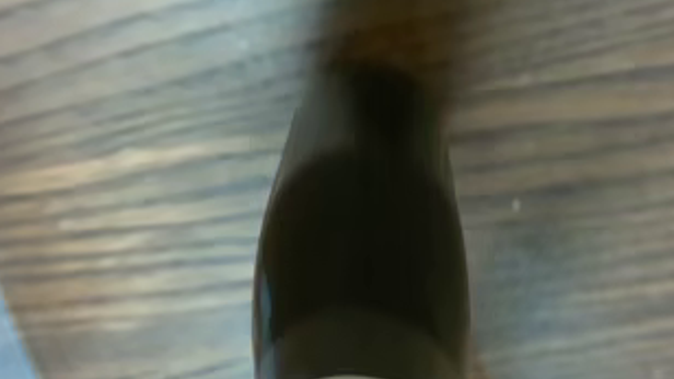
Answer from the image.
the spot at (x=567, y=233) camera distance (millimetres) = 189
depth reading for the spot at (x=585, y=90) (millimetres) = 171
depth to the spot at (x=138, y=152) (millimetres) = 187
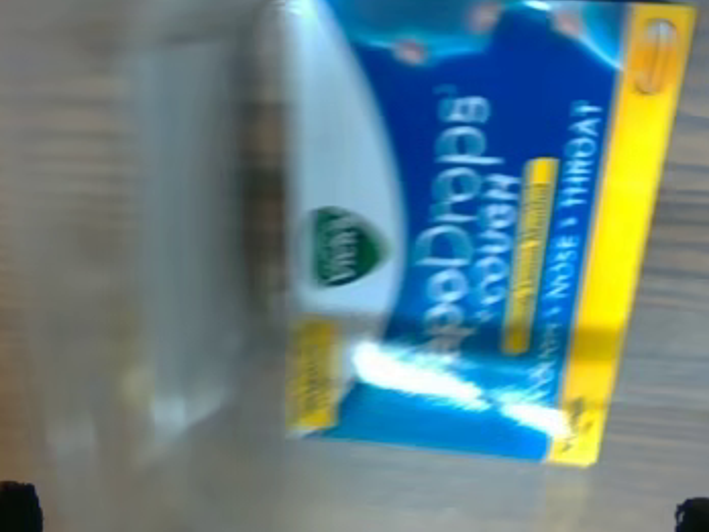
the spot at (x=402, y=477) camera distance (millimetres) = 222
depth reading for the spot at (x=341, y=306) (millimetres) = 162
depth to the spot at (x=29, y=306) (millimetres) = 212
